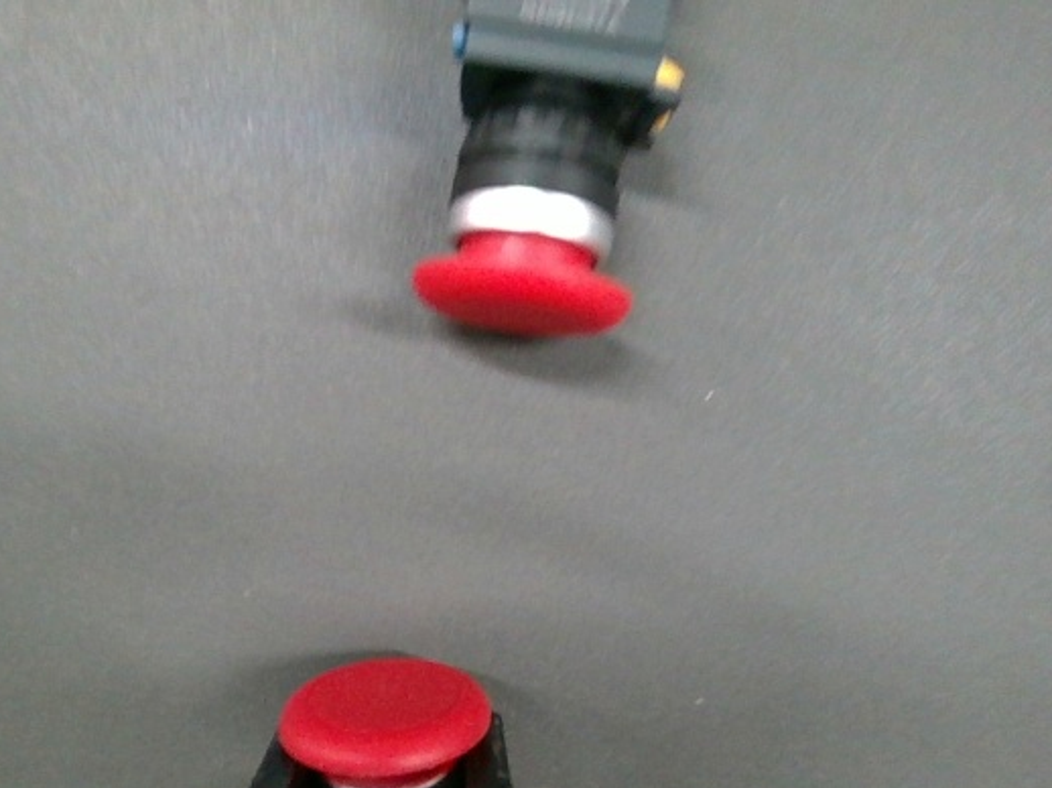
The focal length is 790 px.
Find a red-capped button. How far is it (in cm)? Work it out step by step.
Position in the image: (376, 721)
Edge pixels: (281, 721), (490, 721)
Size in pixels = 490 - 281 = 209 px
Actual size ≈ 3.9 cm
Distance = focal length · actual size / size in pixels = 790 · 3.9 / 209 = 14.7 cm
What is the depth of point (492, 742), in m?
0.147
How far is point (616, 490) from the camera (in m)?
0.164
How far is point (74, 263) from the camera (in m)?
0.160
